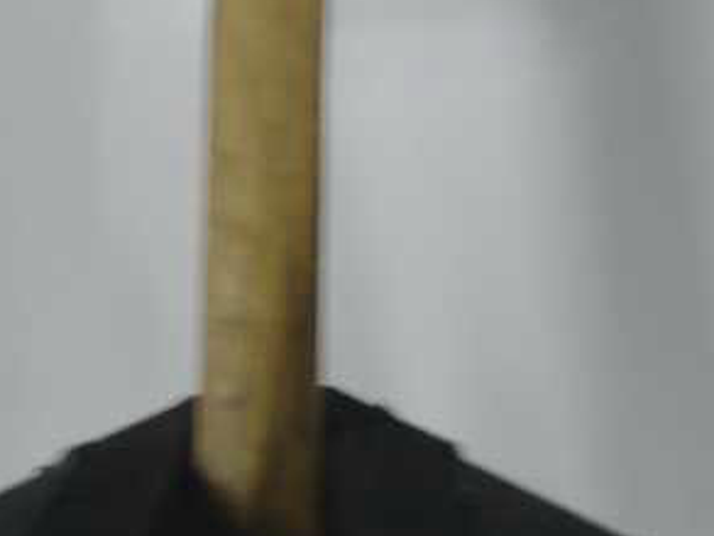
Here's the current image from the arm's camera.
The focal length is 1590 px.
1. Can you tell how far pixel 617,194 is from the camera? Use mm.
about 254 mm
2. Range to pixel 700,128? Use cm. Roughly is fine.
about 26 cm
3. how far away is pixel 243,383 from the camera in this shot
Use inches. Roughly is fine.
about 5 in
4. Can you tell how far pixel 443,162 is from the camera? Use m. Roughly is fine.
about 0.26 m
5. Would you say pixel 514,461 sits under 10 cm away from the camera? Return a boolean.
false
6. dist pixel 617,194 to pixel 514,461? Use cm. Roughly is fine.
about 5 cm
